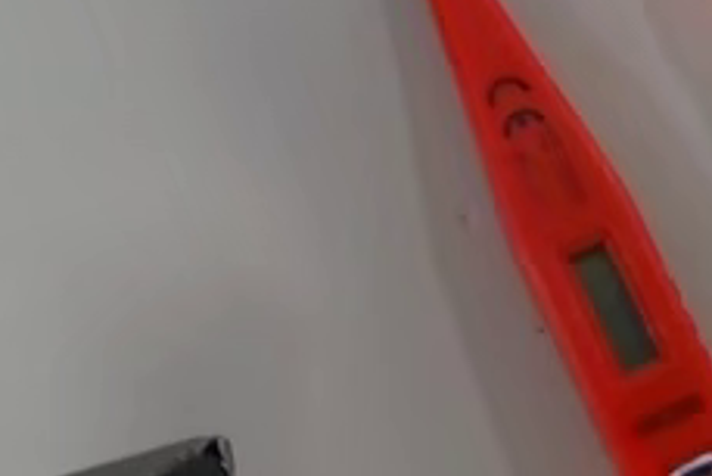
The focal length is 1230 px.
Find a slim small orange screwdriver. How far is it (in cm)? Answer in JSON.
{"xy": [610, 303], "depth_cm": 15.8}
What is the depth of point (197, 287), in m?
0.163
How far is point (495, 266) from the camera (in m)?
0.165
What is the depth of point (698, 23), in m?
0.169
